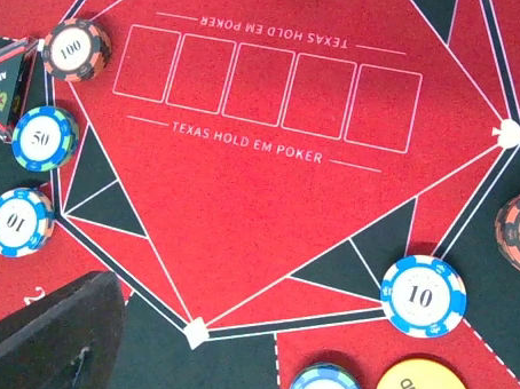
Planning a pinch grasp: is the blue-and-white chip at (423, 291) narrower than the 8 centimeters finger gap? yep
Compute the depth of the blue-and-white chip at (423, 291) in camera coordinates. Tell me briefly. In camera coordinates, the blue-and-white chip at (423, 291) has a depth of 22.3 centimeters.
